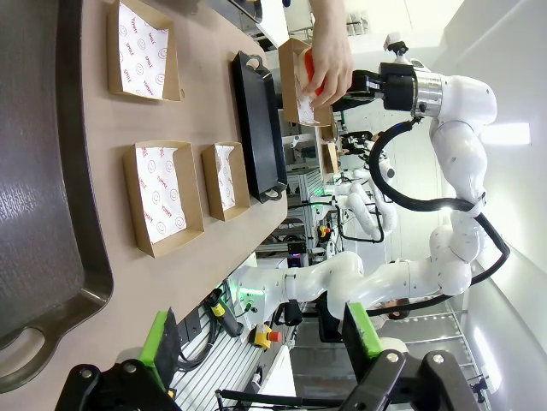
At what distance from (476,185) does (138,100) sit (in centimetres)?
59.6

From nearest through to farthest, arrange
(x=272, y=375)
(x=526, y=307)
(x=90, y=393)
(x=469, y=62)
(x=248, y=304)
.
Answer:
(x=90, y=393) < (x=248, y=304) < (x=272, y=375) < (x=526, y=307) < (x=469, y=62)

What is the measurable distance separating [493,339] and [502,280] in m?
0.846

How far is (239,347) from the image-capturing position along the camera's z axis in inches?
37.70

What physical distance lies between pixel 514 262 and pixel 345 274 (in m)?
2.756

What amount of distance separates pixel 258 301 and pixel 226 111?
60.8cm

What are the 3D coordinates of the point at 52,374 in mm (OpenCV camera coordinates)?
(-209, 157, 219)

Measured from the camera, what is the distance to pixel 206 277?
0.537m

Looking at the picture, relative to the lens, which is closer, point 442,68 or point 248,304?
point 248,304

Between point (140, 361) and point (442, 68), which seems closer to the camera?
point (140, 361)

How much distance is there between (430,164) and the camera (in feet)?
13.618

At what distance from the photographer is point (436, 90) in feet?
1.545

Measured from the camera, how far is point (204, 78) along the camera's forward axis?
1.954ft

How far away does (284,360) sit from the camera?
1.238m

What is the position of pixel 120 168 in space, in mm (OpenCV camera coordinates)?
(-186, -55, 358)

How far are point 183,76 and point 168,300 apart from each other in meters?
0.385

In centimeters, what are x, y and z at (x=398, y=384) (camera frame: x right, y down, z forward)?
(4.2, 5.5, 8.3)

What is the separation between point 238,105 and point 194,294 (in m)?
0.467

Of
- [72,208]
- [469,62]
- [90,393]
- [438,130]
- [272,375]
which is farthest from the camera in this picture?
[469,62]

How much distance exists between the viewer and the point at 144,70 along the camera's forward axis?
1.319 feet

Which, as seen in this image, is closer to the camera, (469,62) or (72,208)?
(72,208)

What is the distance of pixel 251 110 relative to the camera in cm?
80.3

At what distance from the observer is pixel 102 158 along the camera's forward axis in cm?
32.9
